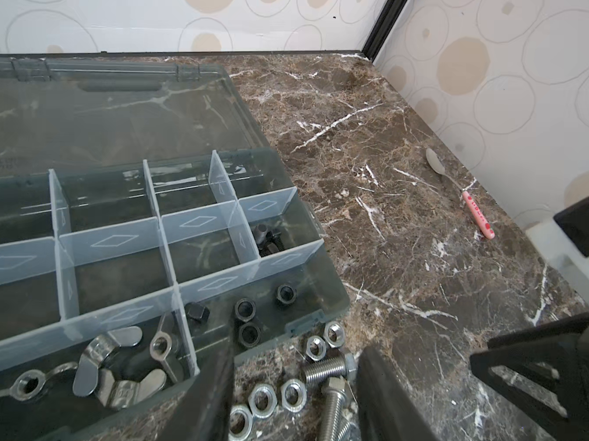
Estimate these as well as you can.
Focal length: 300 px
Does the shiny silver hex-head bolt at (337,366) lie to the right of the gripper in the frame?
Yes.
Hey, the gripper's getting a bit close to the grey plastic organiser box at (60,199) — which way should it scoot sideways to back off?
right
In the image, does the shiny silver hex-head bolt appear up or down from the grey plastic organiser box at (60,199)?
down
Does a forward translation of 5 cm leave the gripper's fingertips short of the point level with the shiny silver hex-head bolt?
Yes.
